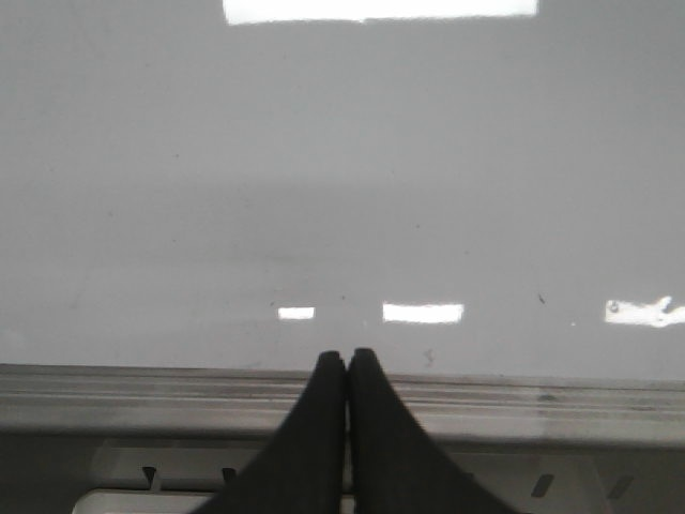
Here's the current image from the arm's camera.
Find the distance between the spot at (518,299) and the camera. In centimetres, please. 16.7 centimetres
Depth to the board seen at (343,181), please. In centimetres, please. 16.8 centimetres
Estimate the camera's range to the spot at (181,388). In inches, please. 6.4 inches
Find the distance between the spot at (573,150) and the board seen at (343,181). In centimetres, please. 7.4 centimetres
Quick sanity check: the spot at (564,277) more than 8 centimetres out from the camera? yes
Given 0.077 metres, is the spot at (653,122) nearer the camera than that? no
